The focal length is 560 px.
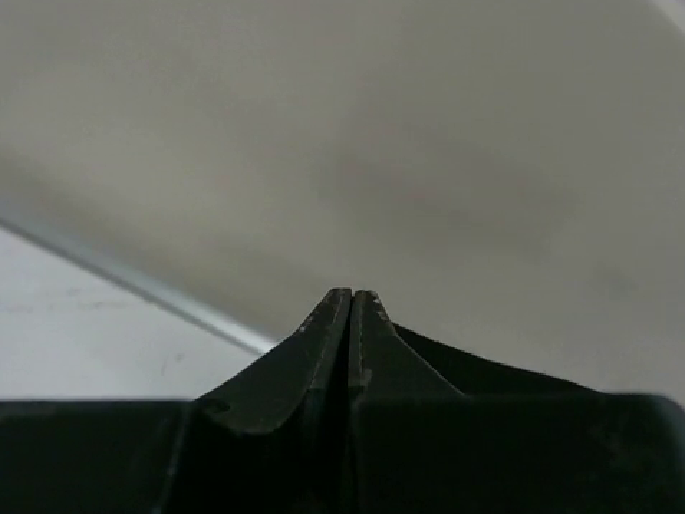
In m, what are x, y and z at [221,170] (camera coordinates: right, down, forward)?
(-0.111, -0.080, 0.519)

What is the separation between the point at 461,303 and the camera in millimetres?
590

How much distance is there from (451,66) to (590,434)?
0.396 meters

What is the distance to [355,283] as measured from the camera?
1.975 feet

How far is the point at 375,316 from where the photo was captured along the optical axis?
0.119 m

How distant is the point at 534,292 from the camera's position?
1.807ft

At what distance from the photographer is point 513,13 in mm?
359

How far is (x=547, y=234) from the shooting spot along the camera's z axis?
1.612ft

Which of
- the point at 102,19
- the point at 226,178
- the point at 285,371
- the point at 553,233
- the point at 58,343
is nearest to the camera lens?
the point at 285,371

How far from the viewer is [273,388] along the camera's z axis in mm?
83

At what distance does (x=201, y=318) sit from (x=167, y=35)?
34.3 centimetres

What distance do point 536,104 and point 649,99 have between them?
0.078 metres

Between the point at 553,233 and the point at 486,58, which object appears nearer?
the point at 486,58

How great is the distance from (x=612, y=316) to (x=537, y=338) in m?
0.084

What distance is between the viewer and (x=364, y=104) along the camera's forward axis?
17.02 inches

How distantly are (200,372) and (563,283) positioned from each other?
399 mm

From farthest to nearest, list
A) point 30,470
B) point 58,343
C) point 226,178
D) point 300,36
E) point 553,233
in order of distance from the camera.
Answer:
point 58,343 > point 226,178 > point 553,233 > point 300,36 > point 30,470

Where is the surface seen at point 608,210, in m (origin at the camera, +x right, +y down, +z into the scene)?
(0.223, -0.039, 0.458)

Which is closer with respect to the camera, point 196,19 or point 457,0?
point 457,0

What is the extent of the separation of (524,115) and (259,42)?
0.205 m

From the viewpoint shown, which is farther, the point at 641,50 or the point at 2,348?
the point at 2,348

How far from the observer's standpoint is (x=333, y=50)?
40.4 centimetres

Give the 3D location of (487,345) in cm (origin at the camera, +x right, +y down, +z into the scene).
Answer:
(16.6, 10.1, 63.5)
